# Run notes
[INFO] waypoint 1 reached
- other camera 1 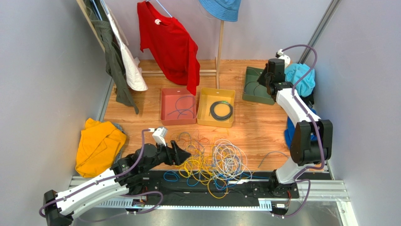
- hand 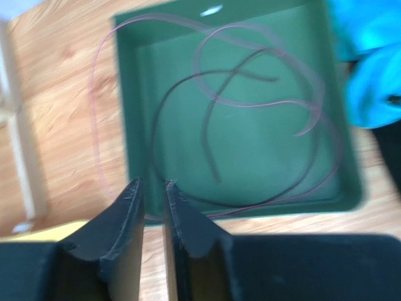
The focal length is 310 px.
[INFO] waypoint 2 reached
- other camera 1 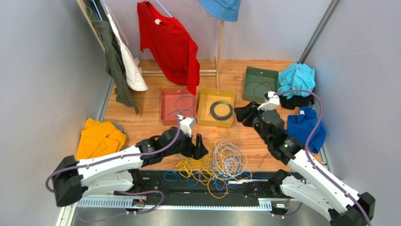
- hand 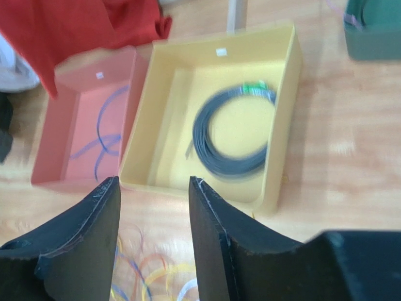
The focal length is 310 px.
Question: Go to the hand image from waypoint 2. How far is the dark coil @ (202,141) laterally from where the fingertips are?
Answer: Roughly 0.062 m right.

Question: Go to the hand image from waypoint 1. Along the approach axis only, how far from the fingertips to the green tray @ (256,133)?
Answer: The green tray @ (256,133): 0.125 m.

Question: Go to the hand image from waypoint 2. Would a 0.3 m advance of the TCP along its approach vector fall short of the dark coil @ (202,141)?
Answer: Nope

